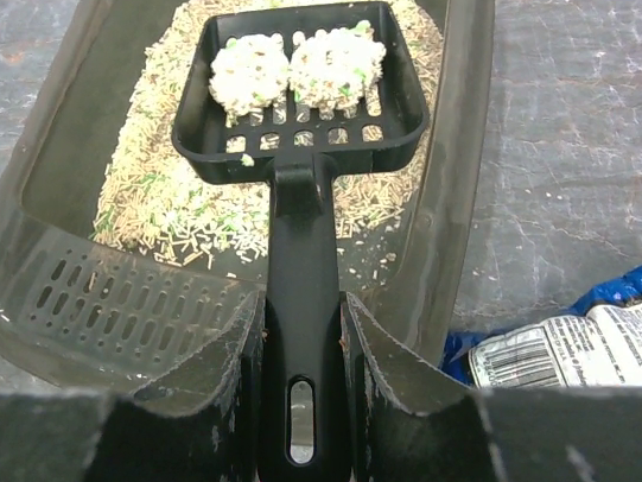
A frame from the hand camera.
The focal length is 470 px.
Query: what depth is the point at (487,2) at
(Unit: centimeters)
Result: 28.0 cm.
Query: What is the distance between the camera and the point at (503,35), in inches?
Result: 14.6 in.
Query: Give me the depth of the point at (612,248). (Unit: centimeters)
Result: 30.0 cm.
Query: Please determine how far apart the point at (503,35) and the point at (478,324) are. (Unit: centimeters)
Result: 23.5 cm.
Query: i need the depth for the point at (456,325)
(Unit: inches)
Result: 11.3 in.
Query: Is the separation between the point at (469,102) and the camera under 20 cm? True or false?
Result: False.
